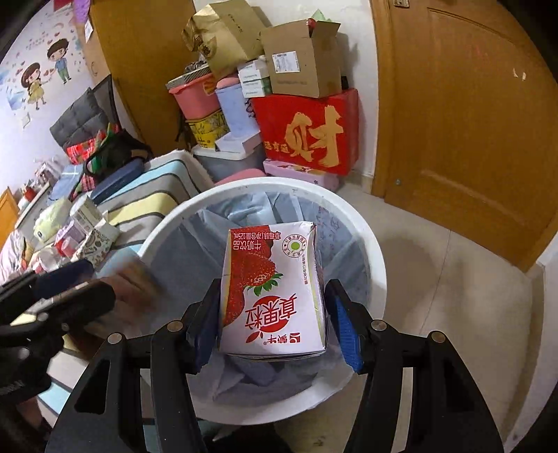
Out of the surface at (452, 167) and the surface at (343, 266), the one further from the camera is the surface at (452, 167).
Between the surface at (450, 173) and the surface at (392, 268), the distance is 408 millimetres.
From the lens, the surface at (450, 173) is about 542 millimetres away.
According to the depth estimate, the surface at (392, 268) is 658 millimetres from the camera.
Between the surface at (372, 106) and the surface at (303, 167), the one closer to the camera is the surface at (372, 106).
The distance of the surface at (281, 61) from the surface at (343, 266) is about 679 millimetres.
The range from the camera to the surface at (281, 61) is 535 millimetres.
